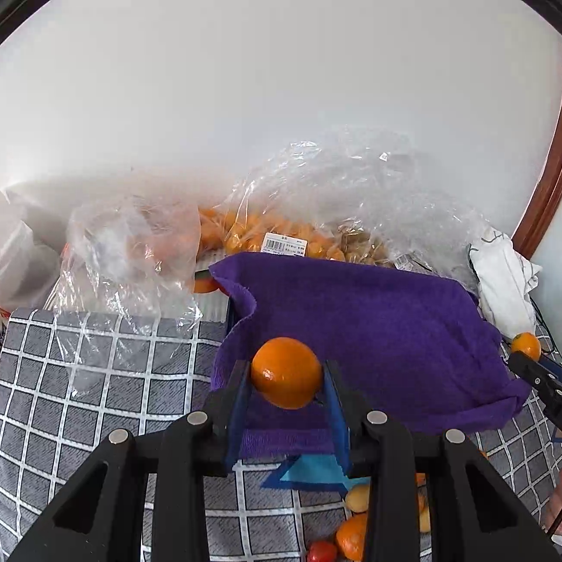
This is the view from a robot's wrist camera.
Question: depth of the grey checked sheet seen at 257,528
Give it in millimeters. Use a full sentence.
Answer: Relative to the camera, the grey checked sheet seen at 257,528 sits at a depth of 142 mm.

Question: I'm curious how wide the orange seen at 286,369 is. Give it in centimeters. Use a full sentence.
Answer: The orange seen at 286,369 measures 3.1 cm across.

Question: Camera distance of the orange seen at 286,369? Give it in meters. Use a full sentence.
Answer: The orange seen at 286,369 lies at roughly 0.105 m from the camera.

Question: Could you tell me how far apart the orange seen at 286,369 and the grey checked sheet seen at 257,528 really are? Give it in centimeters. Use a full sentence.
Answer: From the orange seen at 286,369 to the grey checked sheet seen at 257,528 it is 14.7 cm.

